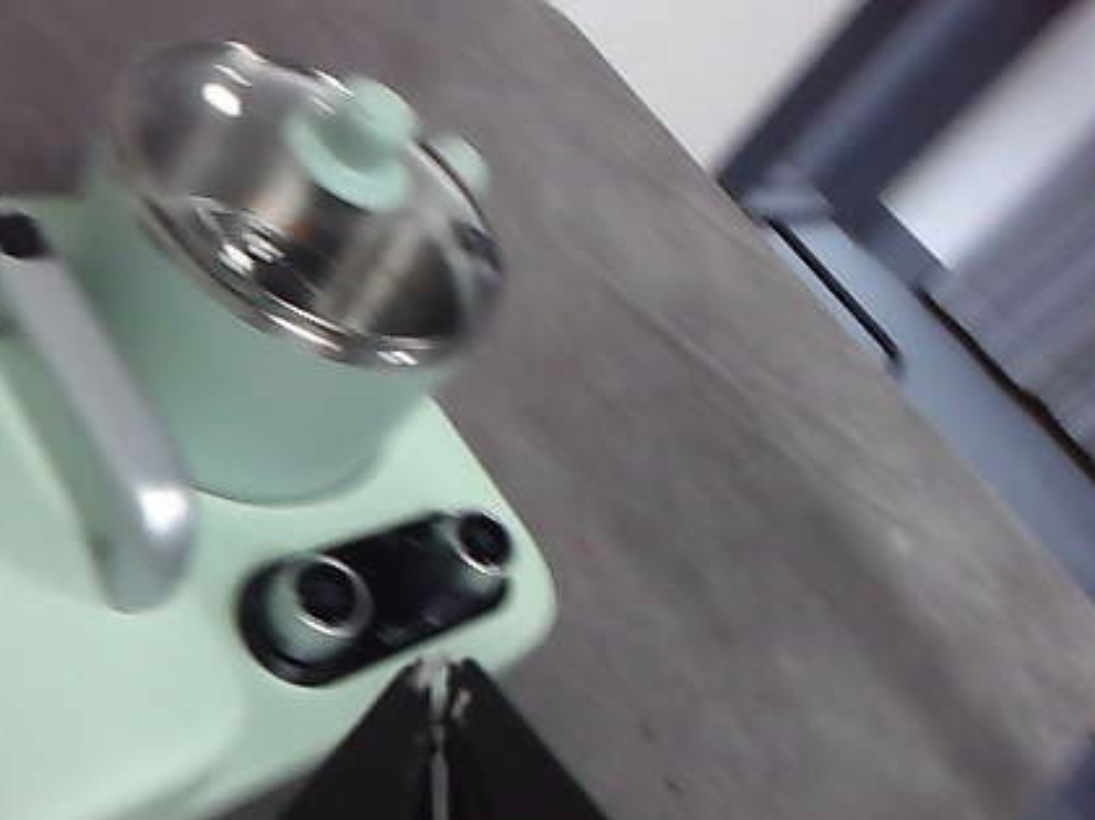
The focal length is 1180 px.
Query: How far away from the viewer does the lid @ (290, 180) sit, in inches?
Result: Maybe 16.9 in.
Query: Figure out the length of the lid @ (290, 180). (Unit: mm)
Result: I'd guess 155 mm.
